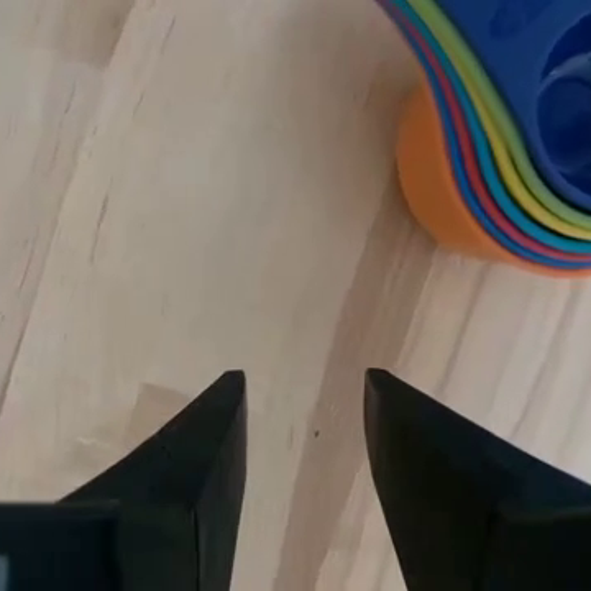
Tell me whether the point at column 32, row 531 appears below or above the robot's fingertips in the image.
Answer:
Below
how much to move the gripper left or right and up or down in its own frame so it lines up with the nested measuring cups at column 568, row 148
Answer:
Right: 0.08 meters, then up: 0.04 meters
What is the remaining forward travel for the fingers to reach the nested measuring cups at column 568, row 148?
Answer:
0.06 meters
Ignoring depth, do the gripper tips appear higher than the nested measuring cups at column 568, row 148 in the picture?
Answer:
No
